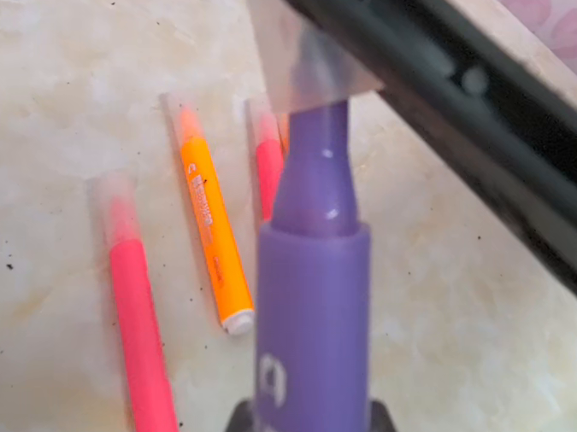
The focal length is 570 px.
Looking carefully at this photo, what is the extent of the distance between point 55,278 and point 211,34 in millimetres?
195

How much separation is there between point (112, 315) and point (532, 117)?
8.65 inches

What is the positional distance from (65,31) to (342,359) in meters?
0.310

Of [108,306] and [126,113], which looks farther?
[126,113]

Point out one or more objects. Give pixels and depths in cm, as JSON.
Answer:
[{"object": "pink pen", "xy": [142, 348], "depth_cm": 23.9}, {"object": "orange pen", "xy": [213, 233], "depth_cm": 28.2}, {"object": "purple pen", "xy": [311, 304], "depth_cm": 6.9}]

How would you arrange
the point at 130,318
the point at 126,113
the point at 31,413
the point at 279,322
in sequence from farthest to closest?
the point at 126,113 > the point at 130,318 > the point at 31,413 > the point at 279,322

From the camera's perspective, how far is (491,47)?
0.061 metres

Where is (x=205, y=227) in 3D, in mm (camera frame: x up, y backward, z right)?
(-3, -285, -40)

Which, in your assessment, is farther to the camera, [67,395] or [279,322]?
[67,395]

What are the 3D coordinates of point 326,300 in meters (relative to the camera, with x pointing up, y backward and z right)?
(-0.008, -0.069, 0.004)

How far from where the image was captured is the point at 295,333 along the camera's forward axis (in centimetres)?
7.0

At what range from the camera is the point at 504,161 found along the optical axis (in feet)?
0.208

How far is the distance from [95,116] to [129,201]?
57 millimetres

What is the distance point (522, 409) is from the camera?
12.79 inches

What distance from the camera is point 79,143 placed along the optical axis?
28.9 cm

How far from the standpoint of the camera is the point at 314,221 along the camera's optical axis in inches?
2.70

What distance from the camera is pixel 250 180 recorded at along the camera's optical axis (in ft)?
1.070

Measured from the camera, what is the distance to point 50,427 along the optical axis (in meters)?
0.224
